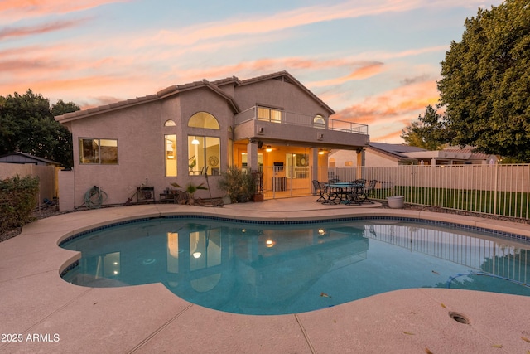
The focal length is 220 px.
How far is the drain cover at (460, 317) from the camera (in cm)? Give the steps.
Edge pixels: (448, 313), (469, 322)
Actual size ~ 24.8 cm
Size in pixels = sqrt((469 - 448)**2 + (322 - 313)**2) = 23 px
Distance = focal length * actual size / size in pixels = 220 * 24.8 / 23 = 237.2 cm
